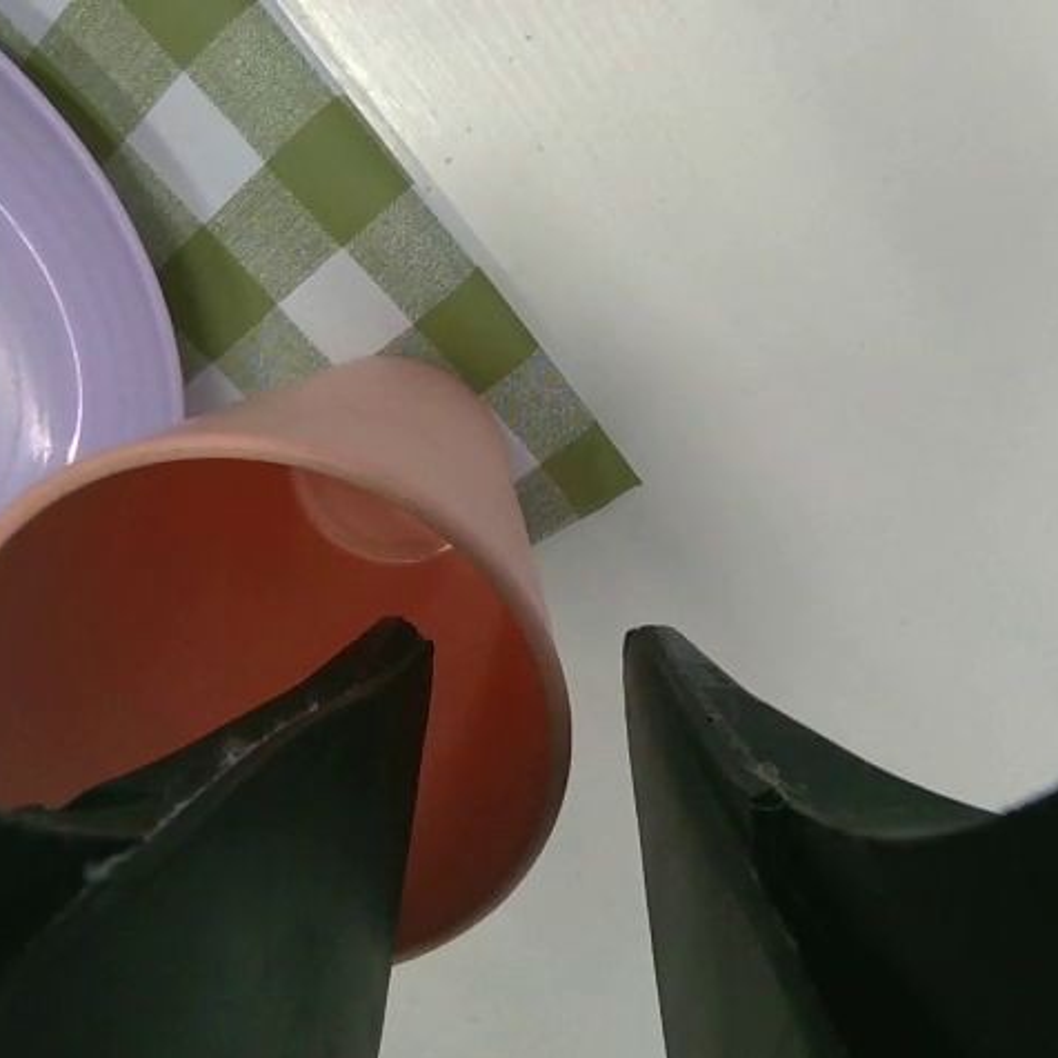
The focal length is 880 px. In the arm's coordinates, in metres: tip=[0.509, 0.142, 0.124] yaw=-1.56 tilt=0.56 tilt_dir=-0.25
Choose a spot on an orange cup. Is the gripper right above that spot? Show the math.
Orange cup: at (192, 567)
Where the gripper would land: (524, 636)
Gap right in the image: about -0.062 m
Gap up in the image: about 0.001 m
Image right, in the arm's axes = (cos(yaw), sin(yaw)) = (cos(-1.56), sin(-1.56)) = (0.011, -1.000)
Image up, in the arm's axes = (-sin(yaw), cos(yaw)) = (1.000, 0.011)
Move = gap right * image right + gap up * image up = -0.062 * (0.011, -1.000) + 0.001 * (1.000, 0.011) = (0.000, 0.062) m
Target = tip + move = (0.509, 0.142) + (0.000, 0.062) = (0.509, 0.204) m
Length of the move = sqrt(0.000^2 + 0.062^2) = 0.062 m
Lined up (within 0.02 m)? 0.062 >= 0.02, so no
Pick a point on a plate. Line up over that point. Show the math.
Plate: at (3, 338)
Where the gripper would land: (524, 636)
Gap right in the image: about -0.115 m
Gap up in the image: about 0.040 m
Image right, in the arm's axes = (cos(yaw), sin(yaw)) = (cos(-1.56), sin(-1.56)) = (0.011, -1.000)
Image up, in the arm's axes = (-sin(yaw), cos(yaw)) = (1.000, 0.011)
Move = gap right * image right + gap up * image up = -0.115 * (0.011, -1.000) + 0.040 * (1.000, 0.011) = (0.039, 0.115) m
Target = tip + move = (0.509, 0.142) + (0.039, 0.115) = (0.548, 0.257) m
Length of the move = sqrt(0.039^2 + 0.115^2) = 0.121 m
Lined up to begin with (within 0.02 m)? 0.121 >= 0.02, so no
